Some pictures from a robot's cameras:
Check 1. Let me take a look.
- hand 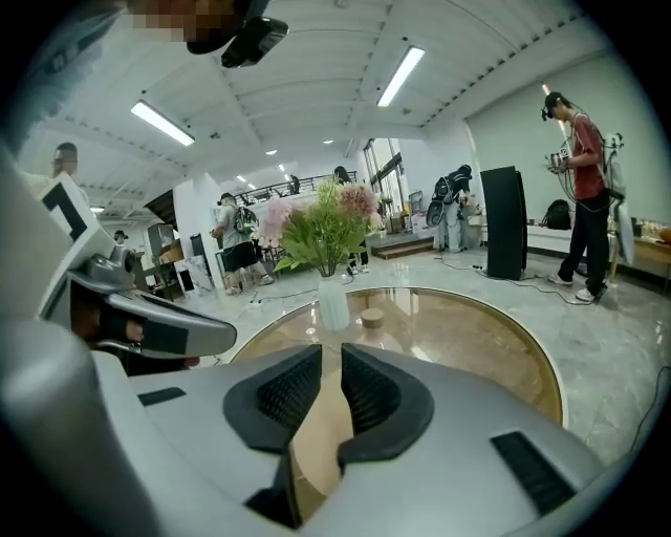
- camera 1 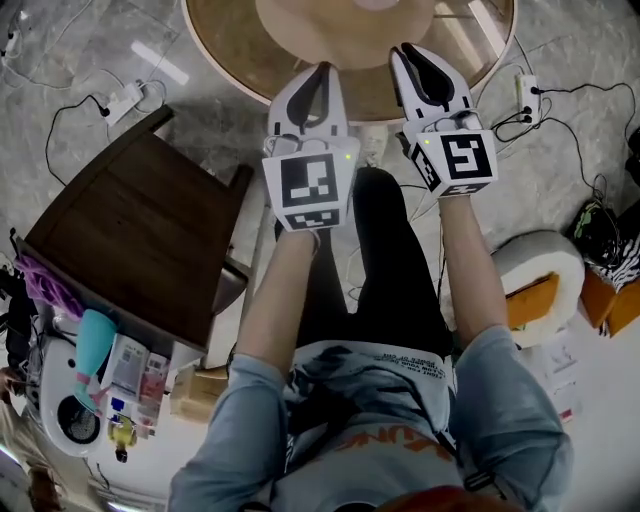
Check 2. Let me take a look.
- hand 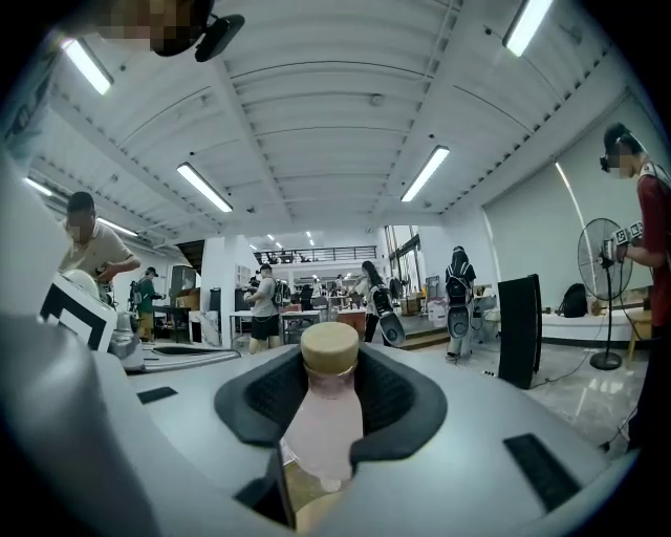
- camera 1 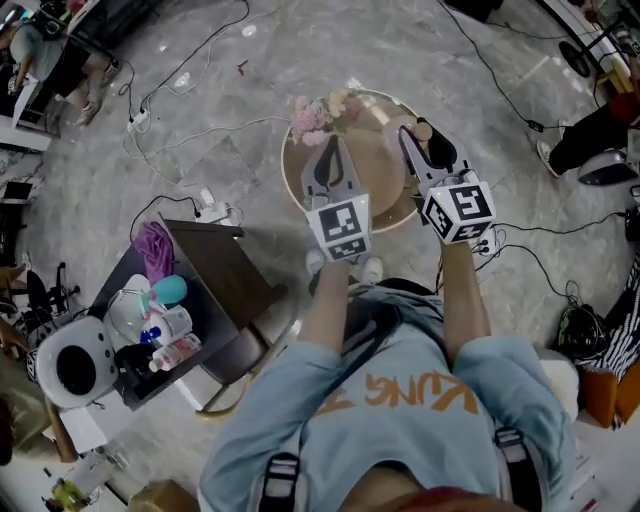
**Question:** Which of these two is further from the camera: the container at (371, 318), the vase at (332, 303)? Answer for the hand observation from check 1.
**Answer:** vase

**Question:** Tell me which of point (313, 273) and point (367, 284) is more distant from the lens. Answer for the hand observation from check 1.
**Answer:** point (313, 273)

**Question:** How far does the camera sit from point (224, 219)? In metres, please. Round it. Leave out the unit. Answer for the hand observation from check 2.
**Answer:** 3.2

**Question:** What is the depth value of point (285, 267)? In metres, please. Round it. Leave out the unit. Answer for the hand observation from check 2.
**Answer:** 5.5

